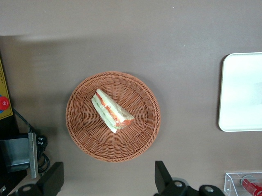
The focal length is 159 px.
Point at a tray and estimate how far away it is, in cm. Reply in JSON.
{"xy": [239, 94], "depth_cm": 53.0}
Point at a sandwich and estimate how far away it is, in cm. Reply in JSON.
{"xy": [111, 110], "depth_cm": 43.3}
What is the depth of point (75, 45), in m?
0.50
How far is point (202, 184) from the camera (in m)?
0.59
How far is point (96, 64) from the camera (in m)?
0.51
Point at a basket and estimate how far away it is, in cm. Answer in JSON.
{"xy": [85, 134], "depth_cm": 53.1}
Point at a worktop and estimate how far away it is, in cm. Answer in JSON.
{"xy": [131, 37], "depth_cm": 49.6}
